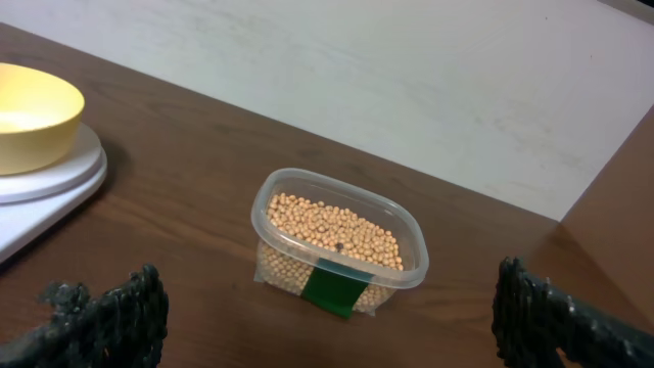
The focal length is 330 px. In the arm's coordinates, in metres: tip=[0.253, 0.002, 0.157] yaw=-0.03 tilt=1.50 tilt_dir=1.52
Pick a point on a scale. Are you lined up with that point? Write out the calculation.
Scale: pixel (42, 193)
Going straight down, the gripper lands: below the picture
Error right in the picture ~ -0.194 m
Error up in the picture ~ 0.154 m
Picture right, in the arm's axes = (cos(yaw), sin(yaw)) = (cos(-0.03), sin(-0.03)) = (1.000, -0.030)
Picture up, in the arm's axes = (-sin(yaw), cos(yaw)) = (0.030, 1.000)
Move = error right * picture right + error up * picture up = -0.194 * (1.000, -0.030) + 0.154 * (0.030, 1.000) = (-0.189, 0.160) m
Goal = tip + move = (0.253, 0.002) + (-0.189, 0.160) = (0.064, 0.162) m
Distance to move = sqrt((-0.189)**2 + 0.160**2) = 0.248 m
Lined up (within 0.02 m)? 0.248 >= 0.02, so no
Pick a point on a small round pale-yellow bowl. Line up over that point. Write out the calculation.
Small round pale-yellow bowl: pixel (42, 101)
Going straight down, the gripper lands: below the picture
Error right in the picture ~ -0.243 m
Error up in the picture ~ 0.229 m
Picture right, in the arm's axes = (cos(yaw), sin(yaw)) = (cos(-0.03), sin(-0.03)) = (1.000, -0.030)
Picture up, in the arm's axes = (-sin(yaw), cos(yaw)) = (0.030, 1.000)
Move = error right * picture right + error up * picture up = -0.243 * (1.000, -0.030) + 0.229 * (0.030, 1.000) = (-0.236, 0.236) m
Goal = tip + move = (0.253, 0.002) + (-0.236, 0.236) = (0.017, 0.238) m
Distance to move = sqrt((-0.236)**2 + 0.236**2) = 0.334 m
Lined up to begin with (within 0.02 m)? 0.334 >= 0.02, so no
